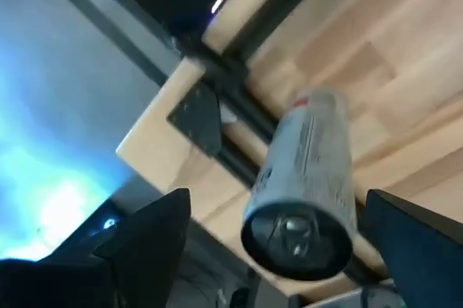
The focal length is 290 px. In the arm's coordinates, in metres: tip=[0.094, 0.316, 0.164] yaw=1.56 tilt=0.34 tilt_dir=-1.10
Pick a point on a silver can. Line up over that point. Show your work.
Silver can: pixel (309, 183)
Going straight down, the gripper lands at: (316, 102)
Gap right in the picture ≈ 0.007 m (measured in the arm's xy plane; from this camera angle, the point appears left of the landing spot)
Gap up in the picture ≈ -0.011 m
Picture right, in the arm's axes = (cos(yaw), sin(yaw)) = (cos(1.56), sin(1.56)) = (0.011, 1.000)
Picture up, in the arm's axes = (-sin(yaw), cos(yaw)) = (-1.000, 0.011)
Move = gap right * picture right + gap up * picture up = 0.007 * (0.011, 1.000) + (-0.011) * (-1.000, 0.011) = (0.011, 0.007) m
New position = tip + move = (0.094, 0.316) + (0.011, 0.007) = (0.105, 0.323) m
Length of the move = sqrt(0.011^2 + 0.007^2) = 0.013 m
Lined up before the move (within 0.02 m)? 0.013 < 0.02, so yes
